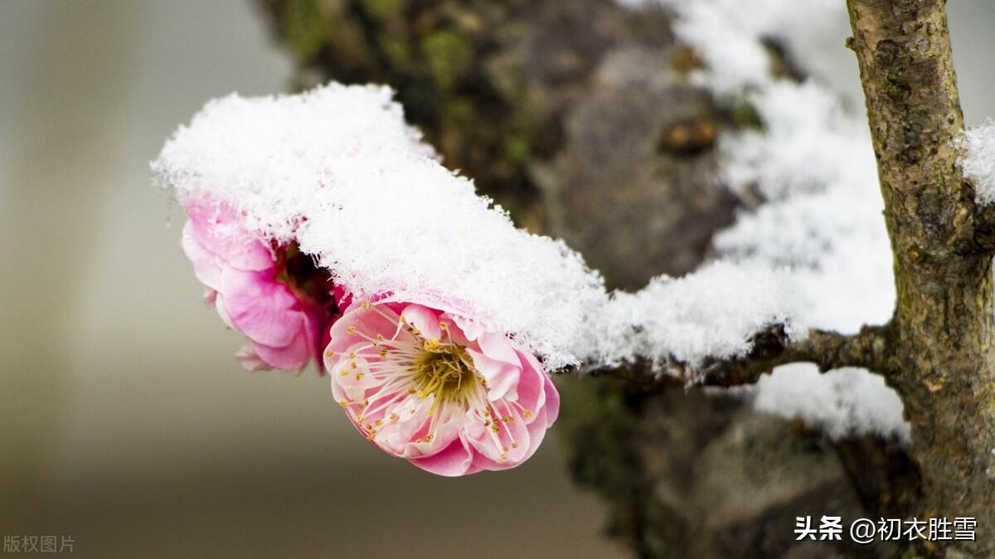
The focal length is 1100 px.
true width of the small twig: 0.5 cm.
Euclidean the small twig located at [764, 360]–the pink petal located at [228, 237]: 6.0 cm.
distance between the open plum flower located at [438, 388] and the flower center located at [443, 371]: 0.2 cm.
longest side of the open plum flower located at [438, 388]: 2.4 cm.
